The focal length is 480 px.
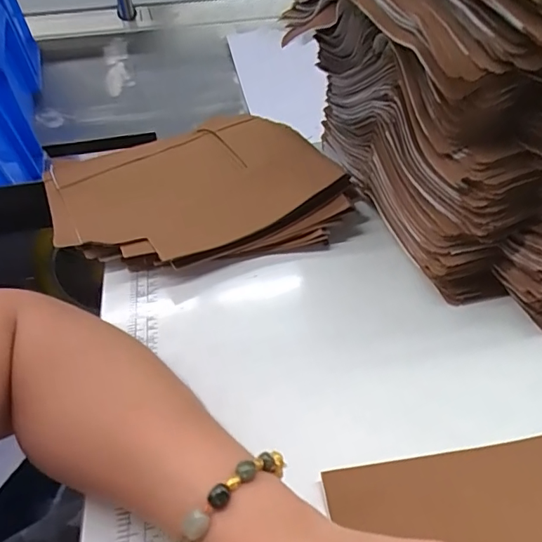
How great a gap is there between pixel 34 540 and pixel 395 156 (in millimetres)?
427

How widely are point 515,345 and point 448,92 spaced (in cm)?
18.9

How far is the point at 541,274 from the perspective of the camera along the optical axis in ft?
1.118

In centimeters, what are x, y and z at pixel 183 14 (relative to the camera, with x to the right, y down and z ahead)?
(-14.8, -43.5, 80.9)

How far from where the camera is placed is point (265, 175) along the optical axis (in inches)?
19.43

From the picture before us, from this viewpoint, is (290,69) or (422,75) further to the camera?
(290,69)

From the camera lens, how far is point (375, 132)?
43.8 centimetres

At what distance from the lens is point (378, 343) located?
1.209 feet

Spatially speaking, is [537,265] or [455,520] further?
[537,265]

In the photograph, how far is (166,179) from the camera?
51.2cm

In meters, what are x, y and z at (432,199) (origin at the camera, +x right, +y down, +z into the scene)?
(0.129, -0.057, 0.381)

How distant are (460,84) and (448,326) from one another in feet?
0.574

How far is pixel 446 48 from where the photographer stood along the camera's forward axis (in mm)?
303

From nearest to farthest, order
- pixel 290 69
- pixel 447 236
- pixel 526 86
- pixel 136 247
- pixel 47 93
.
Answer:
pixel 526 86 < pixel 447 236 < pixel 136 247 < pixel 47 93 < pixel 290 69

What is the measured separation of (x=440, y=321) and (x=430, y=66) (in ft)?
0.611

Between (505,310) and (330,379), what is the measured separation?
15.1 centimetres

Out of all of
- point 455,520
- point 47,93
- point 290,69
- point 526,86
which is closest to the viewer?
point 455,520

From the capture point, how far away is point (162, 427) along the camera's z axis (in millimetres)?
251

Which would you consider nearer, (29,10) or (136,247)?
(136,247)

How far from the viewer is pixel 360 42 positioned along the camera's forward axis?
0.415 meters

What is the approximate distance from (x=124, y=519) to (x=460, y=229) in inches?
11.78

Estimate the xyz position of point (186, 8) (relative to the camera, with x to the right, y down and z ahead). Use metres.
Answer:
(-0.143, -0.444, 0.809)

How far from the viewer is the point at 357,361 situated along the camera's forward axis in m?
0.362
